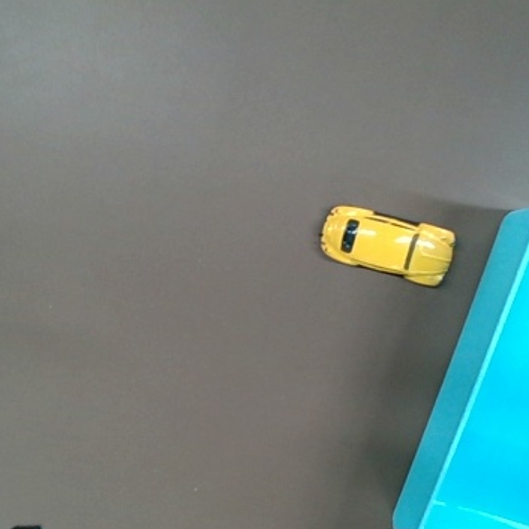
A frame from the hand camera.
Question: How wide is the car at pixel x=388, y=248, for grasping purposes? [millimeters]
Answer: 44 millimeters.

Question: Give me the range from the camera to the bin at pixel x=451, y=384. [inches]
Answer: 18.3 inches.

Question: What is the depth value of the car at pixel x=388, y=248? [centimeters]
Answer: 45.6 centimeters.

